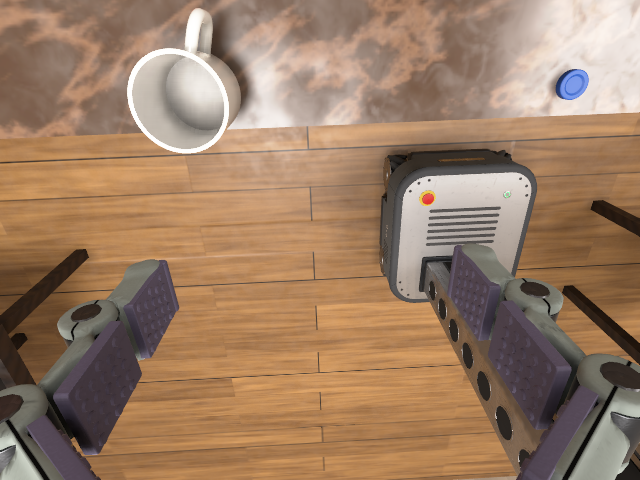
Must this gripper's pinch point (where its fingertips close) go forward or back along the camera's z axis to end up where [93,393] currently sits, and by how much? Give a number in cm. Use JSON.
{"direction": "back", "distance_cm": 5.1}

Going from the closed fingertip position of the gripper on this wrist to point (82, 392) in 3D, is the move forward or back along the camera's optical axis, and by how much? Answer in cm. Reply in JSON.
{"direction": "back", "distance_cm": 5.5}

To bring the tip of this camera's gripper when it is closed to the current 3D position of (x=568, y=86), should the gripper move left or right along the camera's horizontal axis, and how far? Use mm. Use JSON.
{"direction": "right", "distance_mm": 287}

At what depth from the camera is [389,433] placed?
1.912 m

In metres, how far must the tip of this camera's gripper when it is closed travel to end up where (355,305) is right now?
1.402

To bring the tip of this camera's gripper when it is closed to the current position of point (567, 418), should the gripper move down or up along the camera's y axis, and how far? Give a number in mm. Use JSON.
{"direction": "down", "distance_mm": 21}

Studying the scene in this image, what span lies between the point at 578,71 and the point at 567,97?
0.090ft

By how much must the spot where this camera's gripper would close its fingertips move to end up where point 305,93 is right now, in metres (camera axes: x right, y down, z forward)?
(-0.014, -0.182, 0.273)

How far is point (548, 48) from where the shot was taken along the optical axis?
0.401 m

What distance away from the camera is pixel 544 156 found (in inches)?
48.97

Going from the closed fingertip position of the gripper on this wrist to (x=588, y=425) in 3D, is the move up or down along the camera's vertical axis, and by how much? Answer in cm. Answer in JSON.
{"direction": "down", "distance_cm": 2.2}

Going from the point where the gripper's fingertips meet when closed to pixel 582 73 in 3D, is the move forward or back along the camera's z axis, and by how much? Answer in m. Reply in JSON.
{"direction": "forward", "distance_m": 0.265}

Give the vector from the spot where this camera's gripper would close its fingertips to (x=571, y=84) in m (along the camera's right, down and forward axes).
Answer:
(0.290, -0.191, 0.272)

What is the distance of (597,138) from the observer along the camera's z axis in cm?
122.2

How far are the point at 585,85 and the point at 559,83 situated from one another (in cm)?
2.9

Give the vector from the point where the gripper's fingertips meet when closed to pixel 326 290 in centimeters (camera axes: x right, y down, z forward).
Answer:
(2.9, 19.2, 132.8)

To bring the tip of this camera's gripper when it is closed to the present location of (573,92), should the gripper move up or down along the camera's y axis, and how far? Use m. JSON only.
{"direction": "up", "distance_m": 0.184}

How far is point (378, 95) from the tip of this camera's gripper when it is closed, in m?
0.339

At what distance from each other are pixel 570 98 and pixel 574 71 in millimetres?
29

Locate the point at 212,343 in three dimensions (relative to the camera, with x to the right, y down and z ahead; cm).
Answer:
(-47.0, 45.2, 157.3)
